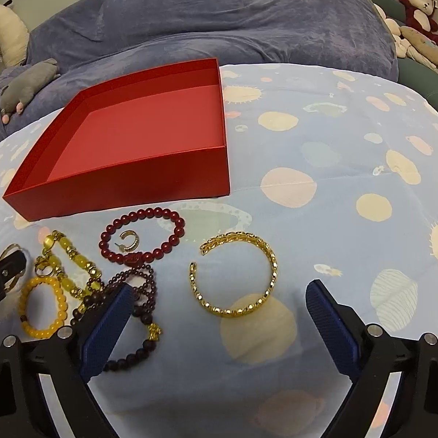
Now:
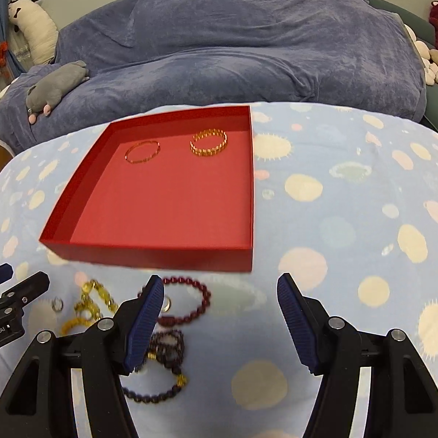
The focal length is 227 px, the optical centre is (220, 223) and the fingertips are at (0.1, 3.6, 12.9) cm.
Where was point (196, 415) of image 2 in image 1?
[177, 380]
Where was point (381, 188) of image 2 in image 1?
[360, 121]
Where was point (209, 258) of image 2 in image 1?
[180, 182]
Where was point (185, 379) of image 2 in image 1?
[158, 329]
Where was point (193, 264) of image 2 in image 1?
[163, 195]
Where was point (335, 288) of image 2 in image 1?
[330, 202]
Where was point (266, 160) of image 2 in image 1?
[237, 103]
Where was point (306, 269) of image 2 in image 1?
[293, 186]
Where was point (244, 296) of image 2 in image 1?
[224, 217]
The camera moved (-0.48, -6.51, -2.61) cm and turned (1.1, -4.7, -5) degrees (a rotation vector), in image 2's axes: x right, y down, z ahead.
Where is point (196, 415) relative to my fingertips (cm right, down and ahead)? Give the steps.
Same point in image 1: (177, 380)
Lens distortion: too large to triangulate
Estimated depth ≈ 13.7 cm
Right of the camera ≈ -2.0 cm
Down from the camera ≈ 15.9 cm
Offset = (right, down, depth) − fingertips = (-2.0, 15.9, 13.7) − (0.1, 3.6, 12.9) = (-2.1, 12.3, 0.8) cm
Would closing now pinch that exact spot? no
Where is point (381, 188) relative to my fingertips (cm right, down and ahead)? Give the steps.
Same point in image 1: (360, 121)
Lens distortion: too large to triangulate
Estimated depth ≈ 24.8 cm
Right of the camera ≈ 21.9 cm
Down from the camera ≈ -4.8 cm
Offset = (right, down, depth) − fingertips = (21.9, -4.8, 24.8) − (0.1, 3.6, 12.9) = (21.8, -8.4, 11.9) cm
Would closing now pinch that exact spot? no
